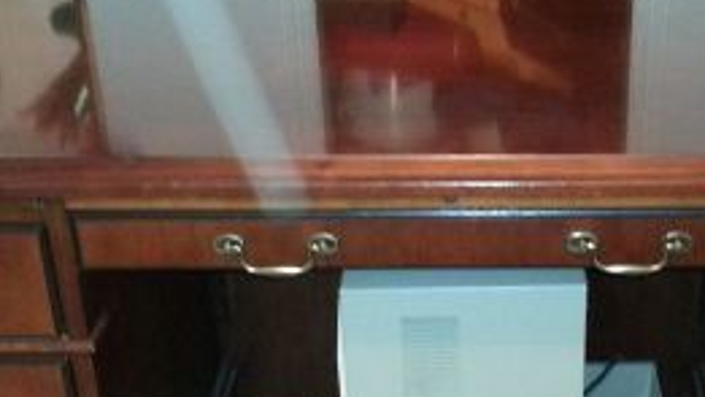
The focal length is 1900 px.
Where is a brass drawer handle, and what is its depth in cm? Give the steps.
Location: (668, 252)
Edge pixels: (568, 252), (692, 252)
Size in the image = 692 − 568 = 124 px
Actual size ≈ 13.8 cm
Distance from the camera = focal length × actual size / size in the image = 1900 × 13.8 / 124 = 211.5 cm
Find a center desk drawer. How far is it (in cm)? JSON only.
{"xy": [449, 244], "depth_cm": 211.9}
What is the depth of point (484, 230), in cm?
210.7
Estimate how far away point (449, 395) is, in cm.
231.0
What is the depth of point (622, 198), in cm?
207.1
